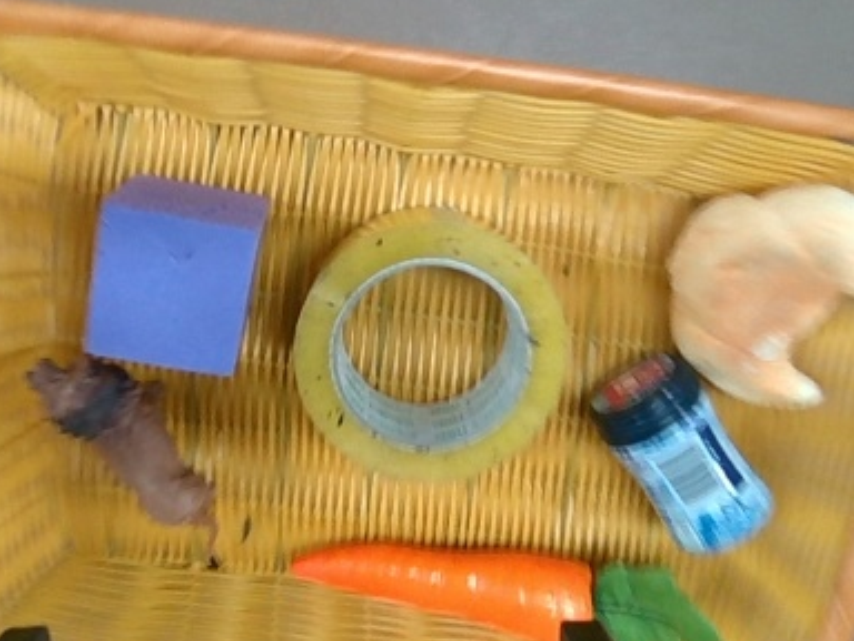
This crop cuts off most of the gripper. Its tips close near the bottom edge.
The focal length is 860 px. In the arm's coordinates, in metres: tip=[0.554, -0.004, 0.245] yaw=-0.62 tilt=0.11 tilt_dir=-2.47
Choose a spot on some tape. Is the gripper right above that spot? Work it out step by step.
Tape: pixel (428, 343)
Spot straight below the gripper: (352, 334)
Offset right in the picture ≈ 0.035 m
Offset up in the picture ≈ -0.004 m
Picture right, in the arm's axes = (cos(yaw), sin(yaw)) = (cos(-0.62), sin(-0.62)) = (0.814, -0.581)
Picture up, in the arm's axes = (-sin(yaw), cos(yaw)) = (0.581, 0.814)
Move = offset right * picture right + offset up * picture up = 0.035 * (0.814, -0.581) + (-0.004) * (0.581, 0.814) = (0.026, -0.024) m
Target = tip + move = (0.554, -0.004) + (0.026, -0.024) = (0.580, -0.028) m
Distance to move = sqrt(0.026^2 + (-0.024)^2) = 0.035 m
Lined up (within 0.02 m)? 0.035 >= 0.02, so no
